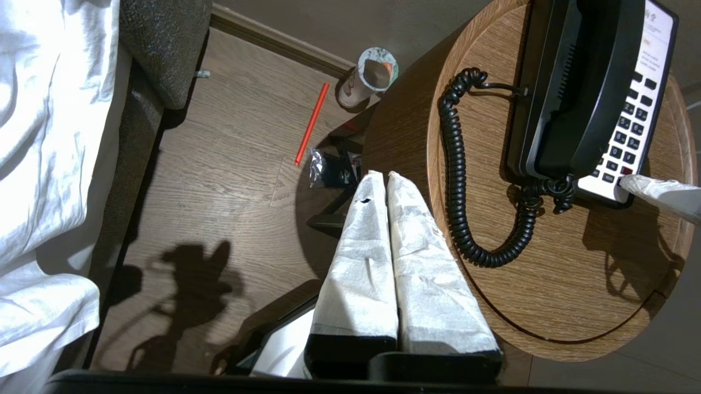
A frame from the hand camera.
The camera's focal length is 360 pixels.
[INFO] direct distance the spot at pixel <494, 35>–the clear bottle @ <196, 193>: Not found
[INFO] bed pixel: <49, 164>
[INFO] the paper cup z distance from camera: 793 millimeters
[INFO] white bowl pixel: White bowl not found
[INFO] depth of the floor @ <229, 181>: 845 millimeters
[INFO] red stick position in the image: <312, 124>
